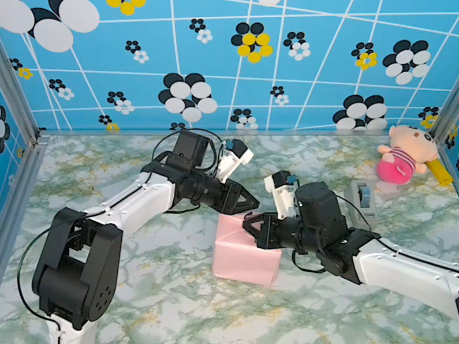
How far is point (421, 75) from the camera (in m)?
1.121
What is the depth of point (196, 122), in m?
1.251
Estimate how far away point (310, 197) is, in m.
0.703
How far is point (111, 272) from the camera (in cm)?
55.0
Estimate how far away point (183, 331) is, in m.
0.877
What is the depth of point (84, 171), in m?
1.143
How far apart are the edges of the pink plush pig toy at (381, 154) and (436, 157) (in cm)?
15.2
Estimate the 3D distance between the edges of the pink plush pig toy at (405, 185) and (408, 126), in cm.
16.2
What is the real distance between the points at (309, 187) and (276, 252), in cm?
17.4
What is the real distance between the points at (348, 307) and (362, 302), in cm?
3.6
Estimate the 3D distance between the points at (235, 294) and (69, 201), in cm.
48.4
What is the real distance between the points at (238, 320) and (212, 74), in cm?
61.9
